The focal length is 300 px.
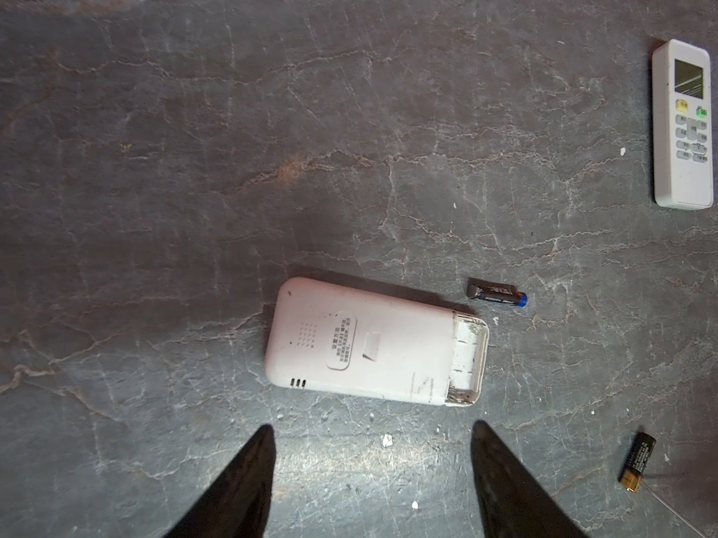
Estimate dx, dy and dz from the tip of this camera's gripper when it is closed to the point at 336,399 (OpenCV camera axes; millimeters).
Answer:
(-17, 21, 84)

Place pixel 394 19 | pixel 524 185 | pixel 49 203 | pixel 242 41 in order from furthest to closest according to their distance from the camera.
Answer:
pixel 524 185, pixel 394 19, pixel 242 41, pixel 49 203

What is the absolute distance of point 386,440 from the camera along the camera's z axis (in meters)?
0.185

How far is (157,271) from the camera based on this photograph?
15.9 centimetres

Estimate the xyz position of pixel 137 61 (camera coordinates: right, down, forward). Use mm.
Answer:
(-112, -99, 159)

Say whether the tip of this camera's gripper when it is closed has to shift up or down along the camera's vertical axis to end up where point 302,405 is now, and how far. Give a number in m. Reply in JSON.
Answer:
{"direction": "down", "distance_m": 0.022}

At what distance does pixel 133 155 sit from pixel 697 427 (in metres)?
0.467

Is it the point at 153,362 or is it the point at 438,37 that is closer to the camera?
the point at 153,362

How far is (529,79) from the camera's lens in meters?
0.221

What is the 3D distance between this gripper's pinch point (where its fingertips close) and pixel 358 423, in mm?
94

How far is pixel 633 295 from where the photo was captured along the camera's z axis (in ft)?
0.792

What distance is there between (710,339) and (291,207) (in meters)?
0.386

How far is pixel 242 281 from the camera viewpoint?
168mm

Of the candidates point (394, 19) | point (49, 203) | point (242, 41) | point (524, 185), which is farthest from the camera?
point (524, 185)

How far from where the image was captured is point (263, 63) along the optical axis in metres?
0.174

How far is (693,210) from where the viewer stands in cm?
26.4

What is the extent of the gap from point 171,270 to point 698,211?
1.408 feet

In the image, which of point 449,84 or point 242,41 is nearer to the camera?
point 242,41

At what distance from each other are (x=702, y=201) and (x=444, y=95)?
247mm

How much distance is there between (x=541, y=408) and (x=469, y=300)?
0.315ft

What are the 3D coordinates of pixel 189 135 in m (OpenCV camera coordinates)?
(-0.089, -0.066, 0.164)

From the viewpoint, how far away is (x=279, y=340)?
157mm

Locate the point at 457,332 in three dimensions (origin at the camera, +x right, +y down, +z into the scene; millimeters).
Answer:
(61, 37, 185)

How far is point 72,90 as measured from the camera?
152mm

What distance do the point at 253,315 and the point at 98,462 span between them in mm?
93

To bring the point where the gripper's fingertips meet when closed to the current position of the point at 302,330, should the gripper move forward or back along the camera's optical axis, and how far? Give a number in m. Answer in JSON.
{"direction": "forward", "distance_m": 0.065}

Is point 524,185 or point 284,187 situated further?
point 524,185
